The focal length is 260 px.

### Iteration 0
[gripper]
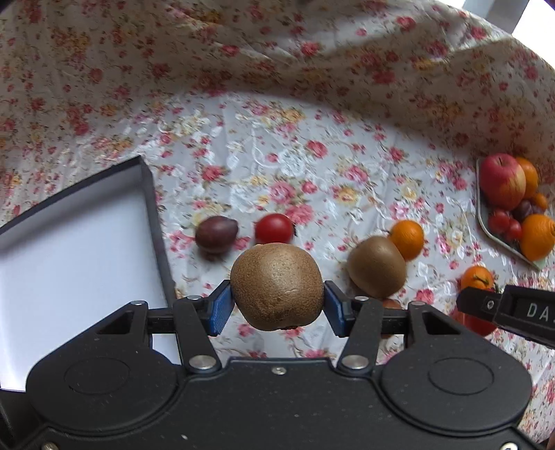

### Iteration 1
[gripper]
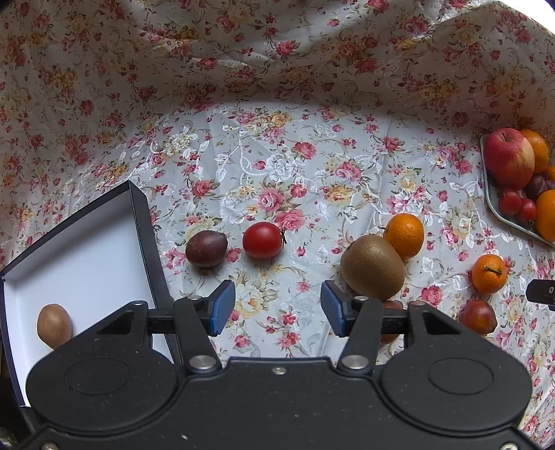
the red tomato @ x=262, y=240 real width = 4 cm
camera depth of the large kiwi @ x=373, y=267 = 19 cm
